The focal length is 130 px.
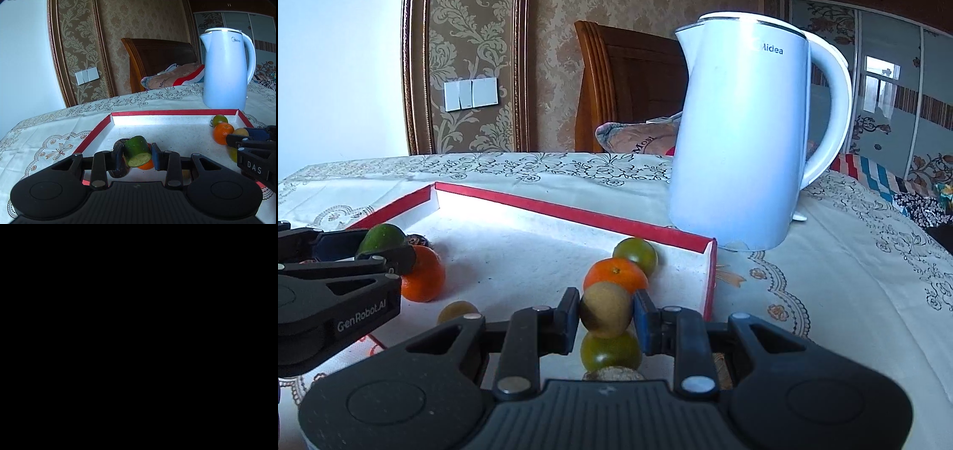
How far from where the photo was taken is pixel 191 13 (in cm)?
243.0

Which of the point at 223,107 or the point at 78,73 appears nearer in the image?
the point at 223,107

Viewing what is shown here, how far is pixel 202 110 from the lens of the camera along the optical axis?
0.260 meters

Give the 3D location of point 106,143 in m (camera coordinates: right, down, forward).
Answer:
(-0.064, 0.062, 0.266)

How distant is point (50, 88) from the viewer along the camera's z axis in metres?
0.692

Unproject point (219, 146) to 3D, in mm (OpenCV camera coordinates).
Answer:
(150, 58, 194)

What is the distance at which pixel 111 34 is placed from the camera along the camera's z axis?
961mm

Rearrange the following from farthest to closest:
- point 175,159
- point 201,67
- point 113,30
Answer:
point 201,67 → point 113,30 → point 175,159

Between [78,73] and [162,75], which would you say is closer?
[78,73]

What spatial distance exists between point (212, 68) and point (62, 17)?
0.932 meters

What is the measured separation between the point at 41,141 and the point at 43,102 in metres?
0.530

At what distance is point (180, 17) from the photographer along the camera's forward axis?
1.839 metres

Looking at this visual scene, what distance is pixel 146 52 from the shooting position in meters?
1.172

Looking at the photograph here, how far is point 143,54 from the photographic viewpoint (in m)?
1.139

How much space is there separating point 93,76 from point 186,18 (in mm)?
2430

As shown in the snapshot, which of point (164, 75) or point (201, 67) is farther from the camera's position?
point (201, 67)

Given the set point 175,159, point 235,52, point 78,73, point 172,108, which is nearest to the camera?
point 175,159

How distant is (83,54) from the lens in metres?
0.785

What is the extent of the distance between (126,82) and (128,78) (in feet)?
0.159

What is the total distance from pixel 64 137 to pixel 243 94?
0.525 m

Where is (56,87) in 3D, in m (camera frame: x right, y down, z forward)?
(-0.524, -0.178, 0.714)

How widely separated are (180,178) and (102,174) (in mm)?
45

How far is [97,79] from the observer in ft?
2.995
